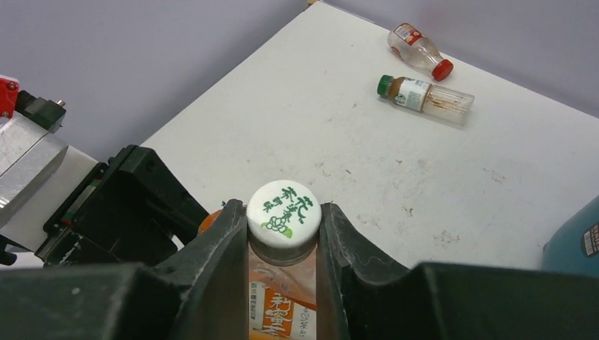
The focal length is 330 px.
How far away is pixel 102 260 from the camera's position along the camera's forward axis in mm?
184

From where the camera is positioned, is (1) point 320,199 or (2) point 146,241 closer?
(2) point 146,241

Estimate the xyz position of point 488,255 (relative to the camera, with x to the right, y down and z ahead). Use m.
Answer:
(0.281, 0.126, 0.486)

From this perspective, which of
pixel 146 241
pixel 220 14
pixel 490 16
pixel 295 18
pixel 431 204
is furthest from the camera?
pixel 295 18

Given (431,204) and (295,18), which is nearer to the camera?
(431,204)

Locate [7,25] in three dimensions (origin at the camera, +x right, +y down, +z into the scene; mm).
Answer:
(-430, -211, 459)

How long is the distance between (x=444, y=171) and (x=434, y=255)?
15.1 cm

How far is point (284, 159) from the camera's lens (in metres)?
0.625

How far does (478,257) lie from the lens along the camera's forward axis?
0.486m

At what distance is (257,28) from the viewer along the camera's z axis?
81.8 centimetres

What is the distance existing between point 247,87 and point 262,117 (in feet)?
0.331

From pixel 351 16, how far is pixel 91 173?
769mm

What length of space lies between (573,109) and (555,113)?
3.0 cm

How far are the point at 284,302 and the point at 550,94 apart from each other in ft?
2.177

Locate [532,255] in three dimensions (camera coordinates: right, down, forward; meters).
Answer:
(0.340, 0.124, 0.477)

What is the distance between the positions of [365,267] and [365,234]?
47.0 centimetres

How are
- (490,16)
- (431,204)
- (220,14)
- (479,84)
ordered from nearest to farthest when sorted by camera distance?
(431,204) < (490,16) < (479,84) < (220,14)

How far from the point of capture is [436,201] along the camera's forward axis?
0.539 meters

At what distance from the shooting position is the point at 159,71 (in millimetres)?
681

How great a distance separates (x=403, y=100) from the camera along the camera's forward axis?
0.613 meters

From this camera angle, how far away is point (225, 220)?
0.365ft

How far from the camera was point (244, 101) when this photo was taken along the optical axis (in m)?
0.716

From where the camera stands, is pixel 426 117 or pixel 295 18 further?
pixel 295 18
